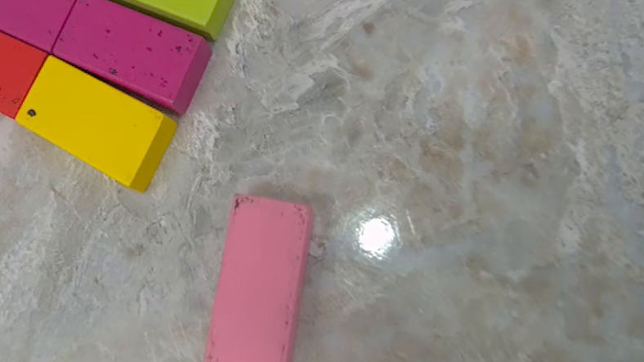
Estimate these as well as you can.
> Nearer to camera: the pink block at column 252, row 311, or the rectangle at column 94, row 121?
pink block
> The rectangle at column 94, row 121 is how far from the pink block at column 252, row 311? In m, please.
0.094
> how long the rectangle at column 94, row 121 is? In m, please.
0.063
